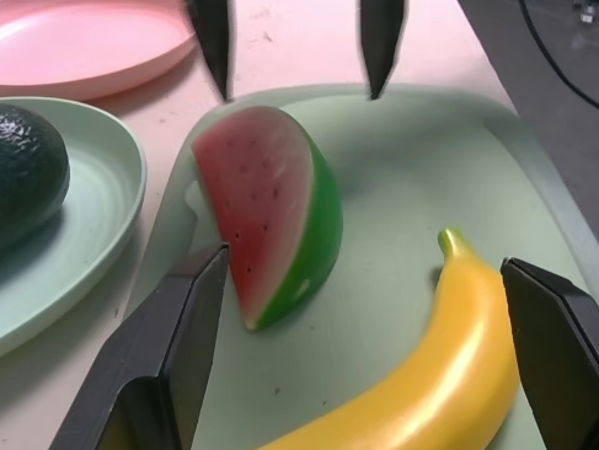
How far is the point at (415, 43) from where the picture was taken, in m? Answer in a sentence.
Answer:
The estimated depth of the point at (415, 43) from the camera is 0.409 metres.
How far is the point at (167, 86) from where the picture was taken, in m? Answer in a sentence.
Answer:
The estimated depth of the point at (167, 86) from the camera is 0.359 metres.
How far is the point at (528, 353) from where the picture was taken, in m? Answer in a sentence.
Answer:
The estimated depth of the point at (528, 353) from the camera is 0.106 metres.
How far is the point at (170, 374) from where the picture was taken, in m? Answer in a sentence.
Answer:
The estimated depth of the point at (170, 374) from the camera is 0.081 metres.
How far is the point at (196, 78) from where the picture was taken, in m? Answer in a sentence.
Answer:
The estimated depth of the point at (196, 78) from the camera is 0.368 metres.
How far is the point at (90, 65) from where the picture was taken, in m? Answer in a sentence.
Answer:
The estimated depth of the point at (90, 65) from the camera is 0.377 metres.
